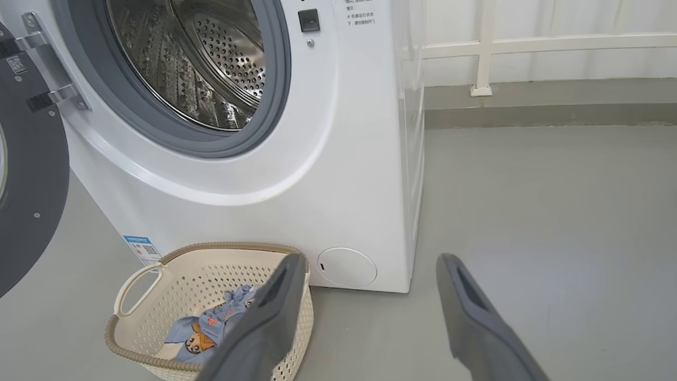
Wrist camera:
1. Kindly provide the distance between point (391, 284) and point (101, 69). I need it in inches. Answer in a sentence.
Going straight from point (391, 284) to point (101, 69) covers 21.2 inches.
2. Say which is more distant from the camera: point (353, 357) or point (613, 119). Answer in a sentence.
Measured from the camera, the farther of point (353, 357) and point (613, 119) is point (613, 119).
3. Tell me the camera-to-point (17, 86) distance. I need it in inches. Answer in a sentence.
Seen from the camera, point (17, 86) lies at a depth of 17.7 inches.
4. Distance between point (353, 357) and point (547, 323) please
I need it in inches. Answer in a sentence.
Point (547, 323) lies at a distance from point (353, 357) of about 12.3 inches.
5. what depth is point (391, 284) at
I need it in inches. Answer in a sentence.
Along the camera's viewing axis, point (391, 284) is 22.4 inches out.
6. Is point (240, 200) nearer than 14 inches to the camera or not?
no
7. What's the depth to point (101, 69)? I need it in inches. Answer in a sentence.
In camera coordinates, point (101, 69) has a depth of 19.3 inches.
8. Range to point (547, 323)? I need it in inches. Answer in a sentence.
Point (547, 323) lies at roughly 19.8 inches from the camera.
